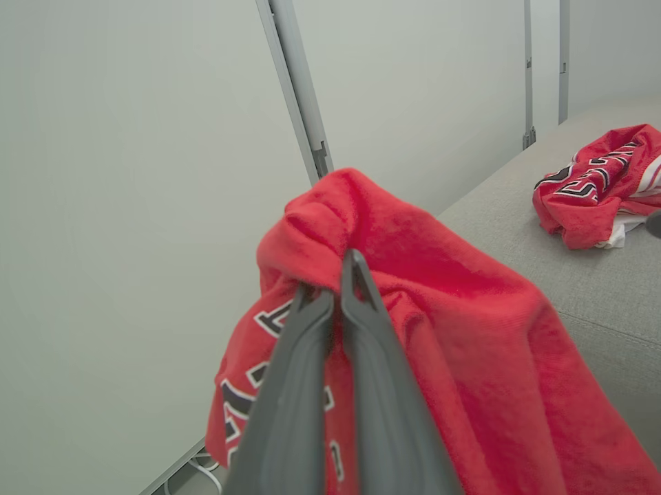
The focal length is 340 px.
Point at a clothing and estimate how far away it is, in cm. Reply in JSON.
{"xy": [594, 200], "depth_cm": 39.5}
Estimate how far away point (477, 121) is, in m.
1.151
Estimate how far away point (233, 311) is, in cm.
65.2
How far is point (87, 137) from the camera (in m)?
0.454
